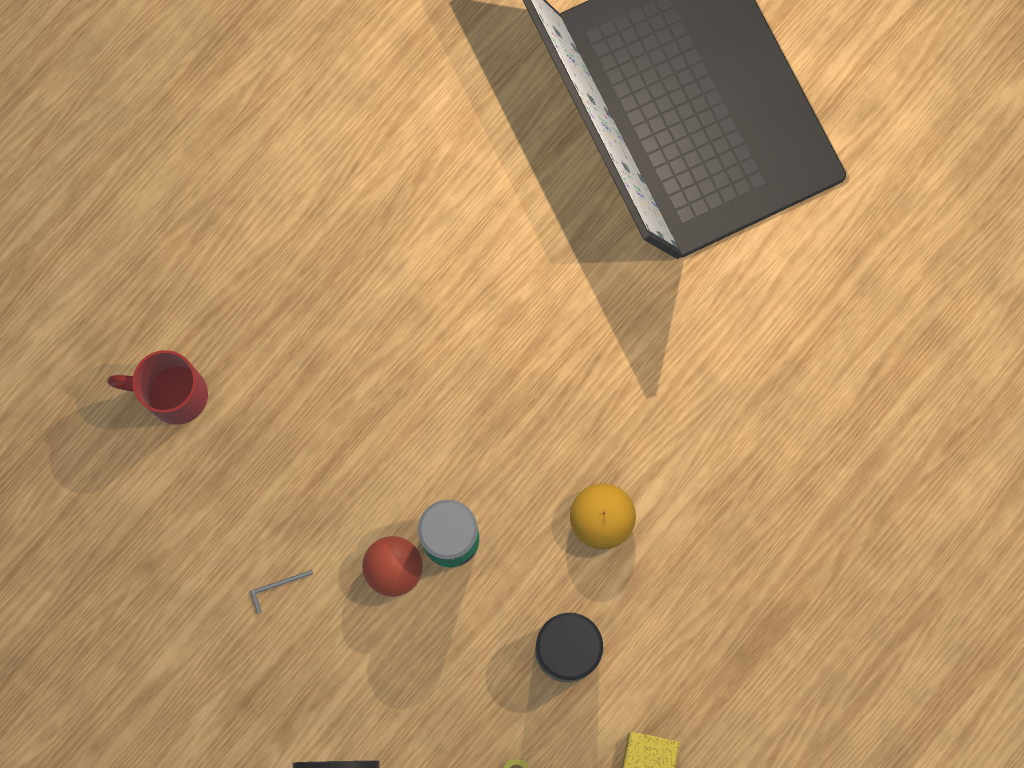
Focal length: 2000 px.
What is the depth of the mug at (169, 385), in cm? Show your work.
True size ≈ 9.2 cm
Edge pixels: (138, 364), (203, 409)
Size in pixels = √((203 - 138)² + (409 - 364)²) = 79 px
Depth = focal length · true size / size in pixels = 2000 · 9.2 / 79 = 232.9 cm
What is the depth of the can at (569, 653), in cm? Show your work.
True size ≈ 7.5 cm
Edge pixels: (569, 613), (569, 682)
Size in pixels = 682 - 613 = 69 px
Depth = focal length · true size / size in pixels = 2000 · 7.5 / 69 = 217.4 cm
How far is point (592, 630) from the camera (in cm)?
219.9
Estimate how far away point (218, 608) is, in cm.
231.3
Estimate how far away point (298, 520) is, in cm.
233.1
